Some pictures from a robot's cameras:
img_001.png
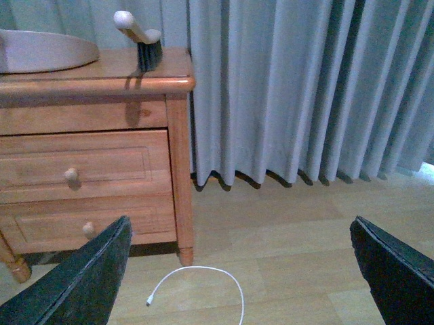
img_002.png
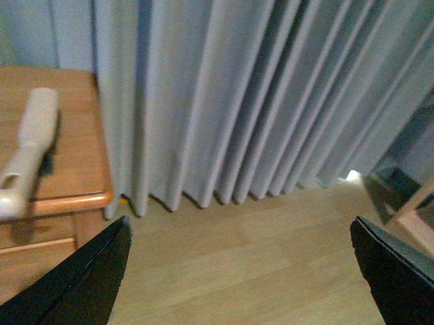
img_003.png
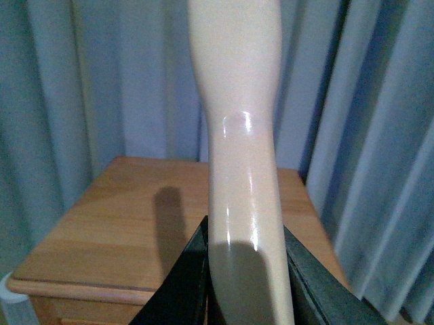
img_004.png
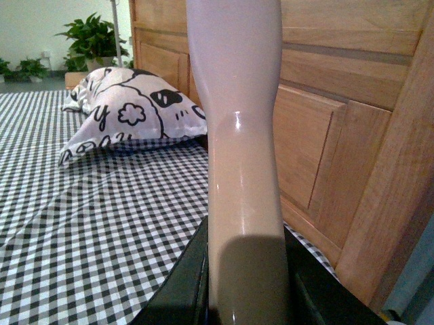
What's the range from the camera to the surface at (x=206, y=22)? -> About 10.3 cm from the camera.
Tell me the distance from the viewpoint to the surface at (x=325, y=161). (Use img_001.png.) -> Its depth is about 100.8 cm.
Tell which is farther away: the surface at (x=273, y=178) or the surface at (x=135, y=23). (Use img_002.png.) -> Probably the surface at (x=273, y=178).
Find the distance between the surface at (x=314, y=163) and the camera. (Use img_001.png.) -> Looks like 96.8 cm.
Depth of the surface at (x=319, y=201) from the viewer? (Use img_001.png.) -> It's roughly 101.6 cm from the lens.
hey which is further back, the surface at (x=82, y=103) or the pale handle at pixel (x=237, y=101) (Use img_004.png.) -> Farther: the surface at (x=82, y=103)
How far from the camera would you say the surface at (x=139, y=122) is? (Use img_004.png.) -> Somewhere near 71.1 cm.
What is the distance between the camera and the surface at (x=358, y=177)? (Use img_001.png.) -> That's 115.5 cm.
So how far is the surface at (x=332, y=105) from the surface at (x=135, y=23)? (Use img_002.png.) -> Somewhere around 77.2 cm.
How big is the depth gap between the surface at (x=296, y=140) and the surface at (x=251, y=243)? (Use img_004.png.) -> 43.8 cm.
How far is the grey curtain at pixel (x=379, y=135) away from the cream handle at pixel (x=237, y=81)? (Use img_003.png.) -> Just about 64.7 cm.
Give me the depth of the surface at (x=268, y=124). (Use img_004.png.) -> I'd say 9.4 cm.
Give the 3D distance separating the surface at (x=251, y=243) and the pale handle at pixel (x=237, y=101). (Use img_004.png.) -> Looks like 4.8 cm.
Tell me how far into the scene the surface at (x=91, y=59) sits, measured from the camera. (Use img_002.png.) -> It's roughly 61.3 cm from the lens.
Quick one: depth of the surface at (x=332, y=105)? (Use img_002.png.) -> Roughly 103.6 cm from the viewpoint.
